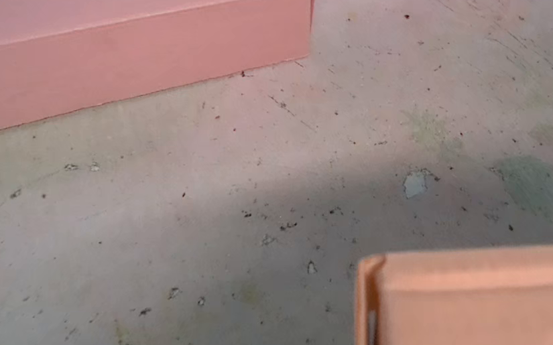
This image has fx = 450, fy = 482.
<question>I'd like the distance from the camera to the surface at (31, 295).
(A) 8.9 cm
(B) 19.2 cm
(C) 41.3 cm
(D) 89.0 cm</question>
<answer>B</answer>
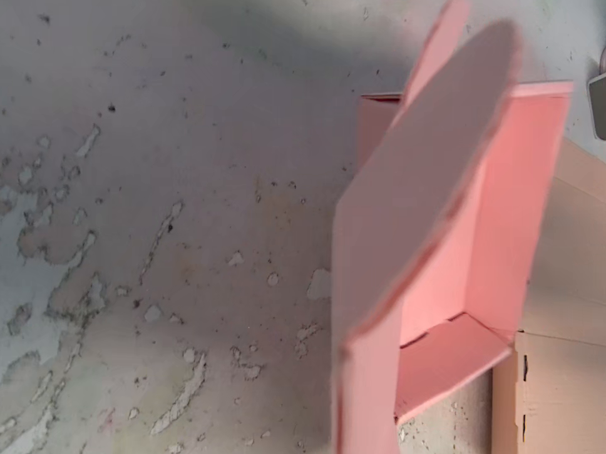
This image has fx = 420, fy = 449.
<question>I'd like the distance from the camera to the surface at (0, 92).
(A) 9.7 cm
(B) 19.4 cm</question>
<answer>B</answer>
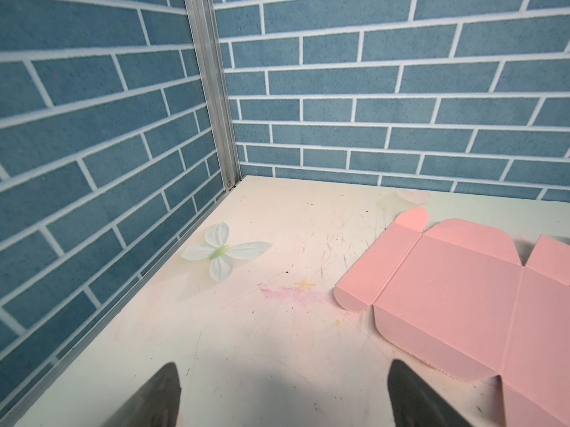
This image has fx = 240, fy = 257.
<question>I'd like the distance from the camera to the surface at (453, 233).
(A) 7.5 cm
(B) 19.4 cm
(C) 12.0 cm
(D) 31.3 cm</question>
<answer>D</answer>
